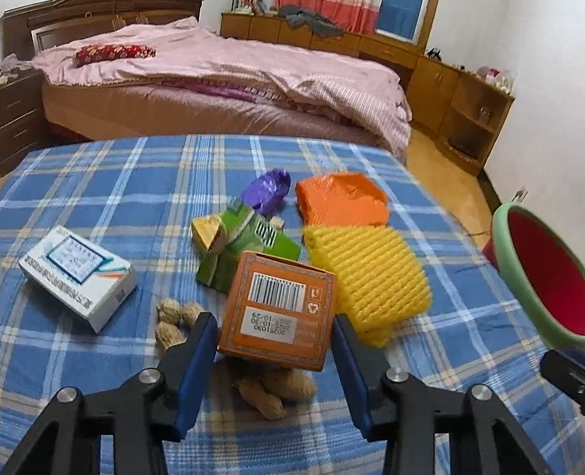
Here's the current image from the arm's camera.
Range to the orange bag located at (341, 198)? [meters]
It's roughly 0.272m from the lens.
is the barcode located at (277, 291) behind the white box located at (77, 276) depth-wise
No.
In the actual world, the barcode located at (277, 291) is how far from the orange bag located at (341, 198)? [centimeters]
Somewhere around 17.4cm.
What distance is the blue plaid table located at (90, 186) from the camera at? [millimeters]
Roughly 252mm.
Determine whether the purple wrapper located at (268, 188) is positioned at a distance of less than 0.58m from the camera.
Yes.
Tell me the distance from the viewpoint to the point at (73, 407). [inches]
I'd estimate 2.0in.
